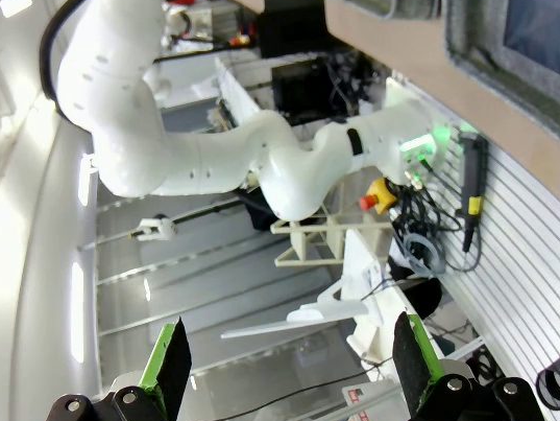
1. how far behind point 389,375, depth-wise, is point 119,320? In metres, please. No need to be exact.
2.0 meters.
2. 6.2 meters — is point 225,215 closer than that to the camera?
Yes.
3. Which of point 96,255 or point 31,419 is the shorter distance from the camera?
Point 31,419.
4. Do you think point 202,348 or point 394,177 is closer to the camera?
Point 394,177.
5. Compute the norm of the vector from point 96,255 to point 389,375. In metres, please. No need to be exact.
3.4 meters.
